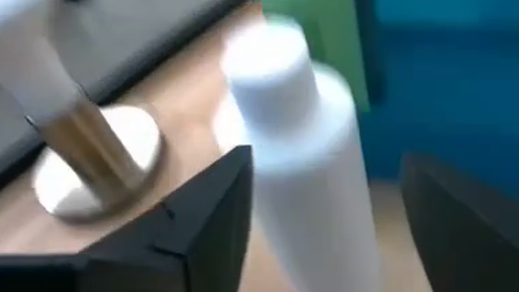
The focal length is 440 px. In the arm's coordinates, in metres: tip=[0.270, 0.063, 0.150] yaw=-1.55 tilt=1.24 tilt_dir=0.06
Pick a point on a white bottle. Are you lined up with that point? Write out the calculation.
White bottle: pixel (304, 158)
Going straight down, the gripper lands: below the image
Error right in the image ≈ -0.007 m
Error up in the image ≈ 0.018 m
Image right, in the arm's axes = (cos(yaw), sin(yaw)) = (cos(-1.55), sin(-1.55)) = (0.021, -1.000)
Image up, in the arm's axes = (-sin(yaw), cos(yaw)) = (1.000, 0.021)
Move = error right × image right + error up × image up = -0.007 × (0.021, -1.000) + 0.018 × (1.000, 0.021) = (0.018, 0.007) m
Target = tip + move = (0.270, 0.063) + (0.018, 0.007) = (0.288, 0.070) m
Length of the move = √(0.018² + 0.007²) = 0.019 m
Lined up (within 0.02 m)? 0.019 < 0.02, so yes
